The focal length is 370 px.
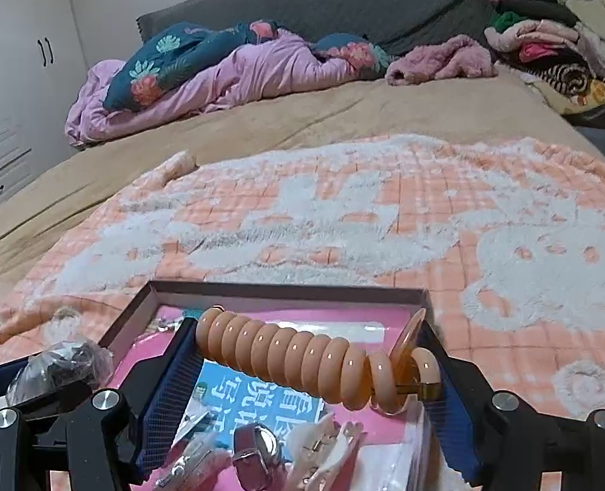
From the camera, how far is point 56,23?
1.98 m

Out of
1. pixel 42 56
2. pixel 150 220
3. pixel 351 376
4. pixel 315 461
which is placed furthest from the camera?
pixel 42 56

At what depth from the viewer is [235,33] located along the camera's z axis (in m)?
1.51

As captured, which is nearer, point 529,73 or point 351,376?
point 351,376

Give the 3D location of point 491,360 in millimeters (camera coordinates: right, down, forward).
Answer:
(157, 97, 271)

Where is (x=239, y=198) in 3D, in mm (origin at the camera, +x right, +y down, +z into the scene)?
(-108, -81, 633)

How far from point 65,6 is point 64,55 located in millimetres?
440

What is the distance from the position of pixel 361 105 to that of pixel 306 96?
0.35 m

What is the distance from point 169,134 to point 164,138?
0.187 feet

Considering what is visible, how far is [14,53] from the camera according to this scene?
66.85 inches

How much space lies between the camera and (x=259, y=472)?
177 millimetres

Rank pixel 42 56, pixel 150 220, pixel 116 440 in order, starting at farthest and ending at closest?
pixel 42 56 → pixel 150 220 → pixel 116 440

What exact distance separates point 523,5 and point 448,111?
98.4 centimetres

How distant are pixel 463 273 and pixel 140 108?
1496 millimetres

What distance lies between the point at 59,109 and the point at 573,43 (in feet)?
10.24

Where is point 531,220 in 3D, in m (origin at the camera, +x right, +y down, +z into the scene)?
(0.300, -0.030, 0.421)

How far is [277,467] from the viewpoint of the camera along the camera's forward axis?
0.771 ft

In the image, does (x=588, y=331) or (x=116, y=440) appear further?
(x=588, y=331)

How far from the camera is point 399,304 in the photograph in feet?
1.08

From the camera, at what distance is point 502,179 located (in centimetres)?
52.8

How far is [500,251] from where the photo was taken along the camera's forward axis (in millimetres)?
387

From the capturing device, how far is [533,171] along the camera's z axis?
520mm

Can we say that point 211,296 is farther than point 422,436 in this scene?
Yes
